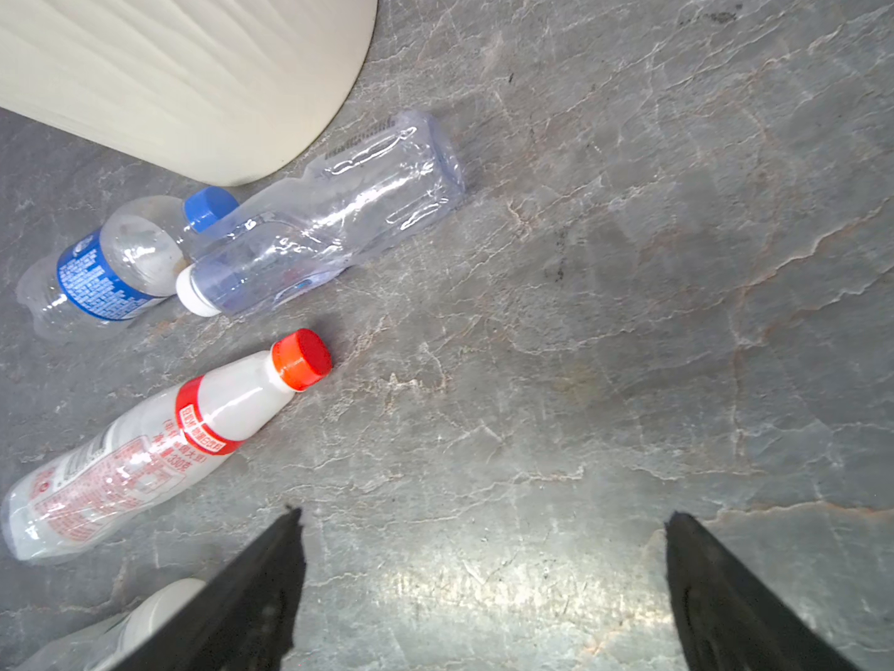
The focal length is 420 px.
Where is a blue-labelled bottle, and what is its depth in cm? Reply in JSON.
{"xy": [90, 288], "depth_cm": 27.3}
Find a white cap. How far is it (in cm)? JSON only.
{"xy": [190, 296], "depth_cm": 25.3}
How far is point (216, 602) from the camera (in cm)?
6.7
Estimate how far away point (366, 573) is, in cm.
22.8
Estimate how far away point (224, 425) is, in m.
0.234
